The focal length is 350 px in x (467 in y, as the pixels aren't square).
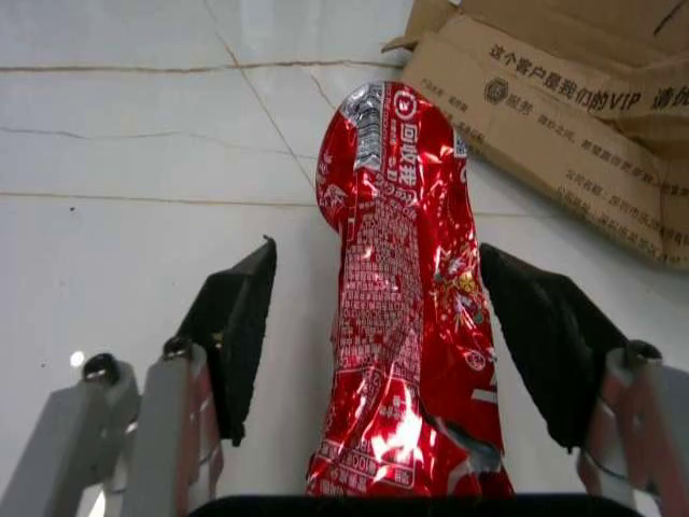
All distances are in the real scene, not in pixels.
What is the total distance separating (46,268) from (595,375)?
0.20m

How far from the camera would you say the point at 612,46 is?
0.595 ft

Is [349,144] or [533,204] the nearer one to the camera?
[349,144]

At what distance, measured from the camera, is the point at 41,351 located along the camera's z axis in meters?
0.13

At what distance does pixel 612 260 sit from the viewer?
6.65 inches

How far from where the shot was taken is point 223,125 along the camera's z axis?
0.21m

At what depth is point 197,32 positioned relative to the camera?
0.904 feet

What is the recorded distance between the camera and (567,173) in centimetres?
17.1

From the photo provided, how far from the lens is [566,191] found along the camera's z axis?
170mm

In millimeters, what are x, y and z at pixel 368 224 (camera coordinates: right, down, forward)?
(9, -9, 118)

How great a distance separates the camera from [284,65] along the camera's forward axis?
25.5 cm

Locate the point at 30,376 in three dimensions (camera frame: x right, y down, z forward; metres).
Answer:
(-0.114, 0.032, 0.124)

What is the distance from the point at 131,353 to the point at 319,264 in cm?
7.9

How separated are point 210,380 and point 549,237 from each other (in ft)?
0.55

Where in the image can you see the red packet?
(407, 292)

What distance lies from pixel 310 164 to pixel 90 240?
0.11 meters

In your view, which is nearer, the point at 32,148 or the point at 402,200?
the point at 402,200

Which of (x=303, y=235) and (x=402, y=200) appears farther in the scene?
(x=303, y=235)
